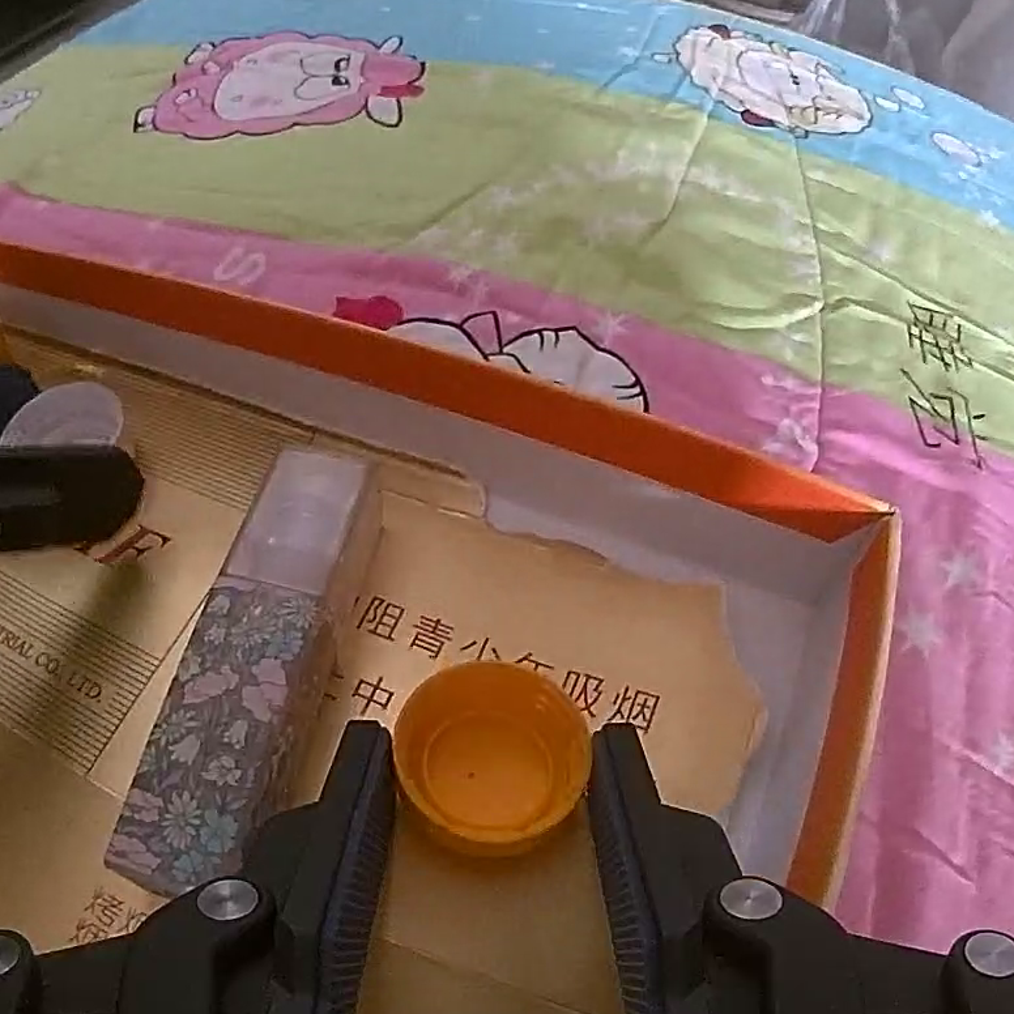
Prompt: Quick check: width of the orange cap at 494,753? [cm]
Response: 2.8

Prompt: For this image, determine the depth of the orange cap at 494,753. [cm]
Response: 11.9

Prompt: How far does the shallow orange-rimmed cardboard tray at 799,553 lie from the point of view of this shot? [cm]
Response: 13.3

